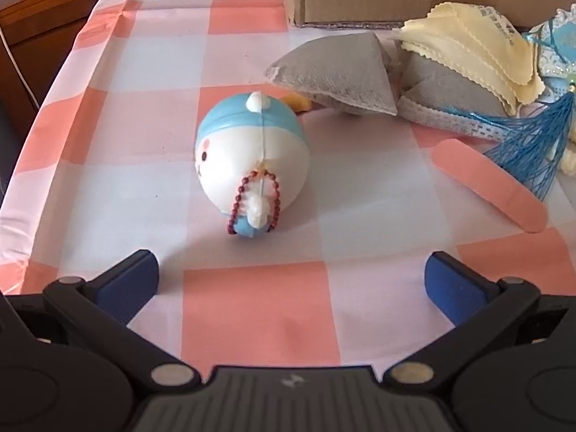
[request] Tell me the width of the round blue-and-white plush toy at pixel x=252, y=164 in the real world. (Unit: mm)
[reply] 42
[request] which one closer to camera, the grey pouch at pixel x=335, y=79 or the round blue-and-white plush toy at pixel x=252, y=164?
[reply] round blue-and-white plush toy
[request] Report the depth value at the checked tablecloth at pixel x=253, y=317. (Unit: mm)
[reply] 136
